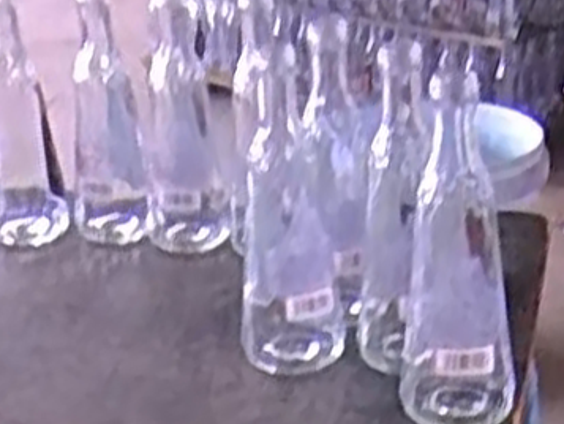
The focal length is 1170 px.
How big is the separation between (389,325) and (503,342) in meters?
0.12

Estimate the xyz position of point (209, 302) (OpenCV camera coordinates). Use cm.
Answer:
(-5.5, 6.9, 88.4)

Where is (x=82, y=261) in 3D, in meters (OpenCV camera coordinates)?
(-0.165, 0.042, 0.984)

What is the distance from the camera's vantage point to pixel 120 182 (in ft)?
3.32

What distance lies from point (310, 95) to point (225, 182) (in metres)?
0.21

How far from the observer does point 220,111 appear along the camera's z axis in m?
0.94

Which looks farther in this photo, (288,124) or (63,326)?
(63,326)

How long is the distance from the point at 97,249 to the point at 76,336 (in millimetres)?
144

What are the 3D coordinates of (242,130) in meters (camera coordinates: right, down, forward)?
(-0.031, -0.064, 0.923)

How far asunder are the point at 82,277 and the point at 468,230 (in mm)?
393

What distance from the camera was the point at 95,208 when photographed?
0.98 meters

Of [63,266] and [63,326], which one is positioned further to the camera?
[63,266]

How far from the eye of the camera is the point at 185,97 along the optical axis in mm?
971

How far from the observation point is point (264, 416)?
0.72m

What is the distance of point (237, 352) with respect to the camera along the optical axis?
31.45 inches

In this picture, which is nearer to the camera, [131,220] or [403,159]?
[403,159]

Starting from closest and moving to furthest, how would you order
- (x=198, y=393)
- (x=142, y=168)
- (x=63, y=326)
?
(x=198, y=393)
(x=63, y=326)
(x=142, y=168)

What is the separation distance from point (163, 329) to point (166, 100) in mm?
205

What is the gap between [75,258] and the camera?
3.235 feet

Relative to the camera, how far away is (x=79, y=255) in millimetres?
988

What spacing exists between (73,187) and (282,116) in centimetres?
32.0

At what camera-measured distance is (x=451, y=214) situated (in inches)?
26.77

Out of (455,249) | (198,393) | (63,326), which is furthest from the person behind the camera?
(63,326)
